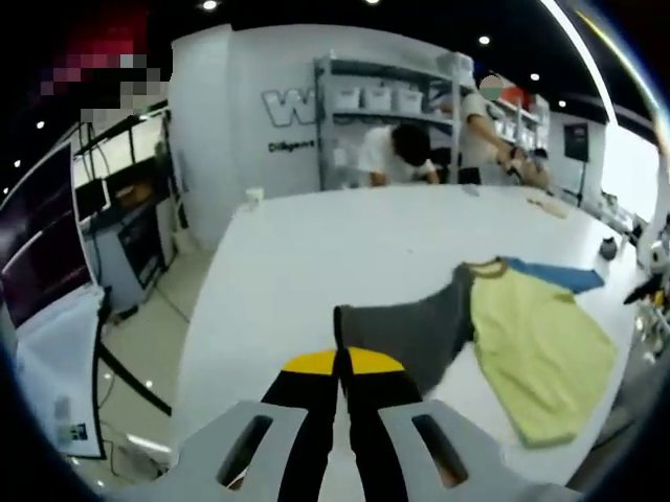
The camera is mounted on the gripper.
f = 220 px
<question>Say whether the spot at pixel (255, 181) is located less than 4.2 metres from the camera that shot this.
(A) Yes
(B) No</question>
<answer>A</answer>
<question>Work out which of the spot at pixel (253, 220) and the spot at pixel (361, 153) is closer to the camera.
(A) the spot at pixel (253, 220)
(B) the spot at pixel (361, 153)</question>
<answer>A</answer>
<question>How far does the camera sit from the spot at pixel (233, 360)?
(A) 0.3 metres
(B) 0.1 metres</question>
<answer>A</answer>
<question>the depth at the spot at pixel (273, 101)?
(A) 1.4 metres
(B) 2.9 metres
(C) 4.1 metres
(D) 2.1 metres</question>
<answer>D</answer>
